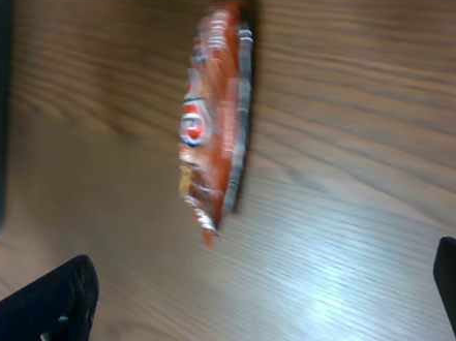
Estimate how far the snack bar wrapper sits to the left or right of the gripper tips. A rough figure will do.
3 centimeters to the left.
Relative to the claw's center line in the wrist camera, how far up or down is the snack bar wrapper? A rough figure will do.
1 centimeter up.
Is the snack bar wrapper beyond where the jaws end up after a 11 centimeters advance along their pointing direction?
Yep.
